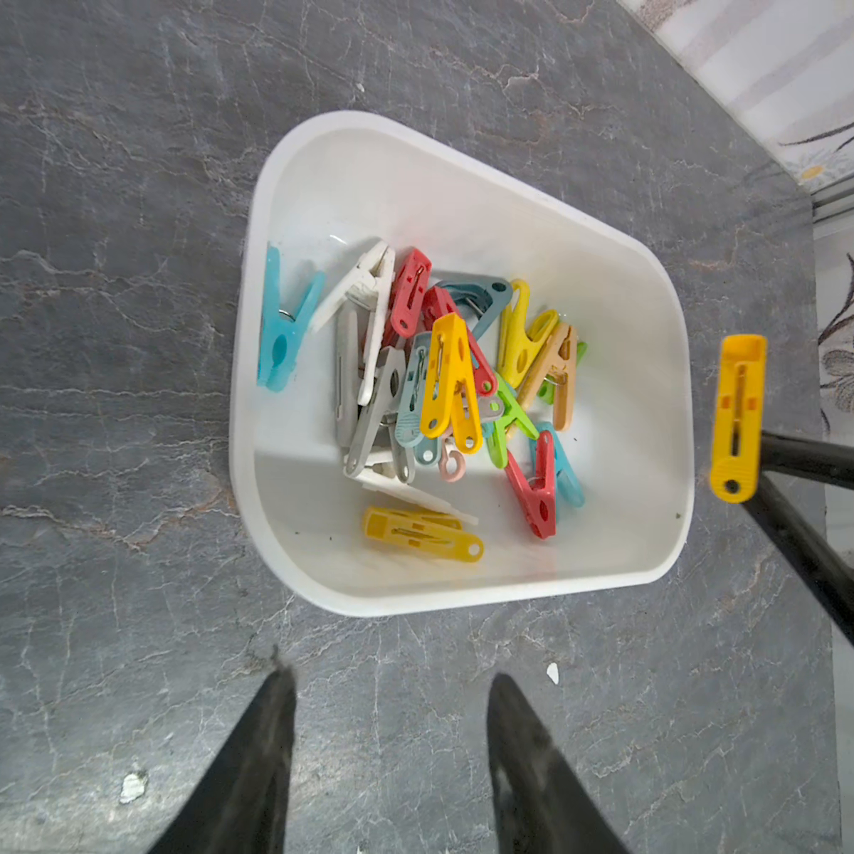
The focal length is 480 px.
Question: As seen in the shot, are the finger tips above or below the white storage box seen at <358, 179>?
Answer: Below.

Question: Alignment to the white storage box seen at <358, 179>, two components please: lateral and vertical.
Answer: 1.1 cm to the left and 8.3 cm up.

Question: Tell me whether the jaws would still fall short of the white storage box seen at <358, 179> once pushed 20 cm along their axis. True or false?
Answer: False.

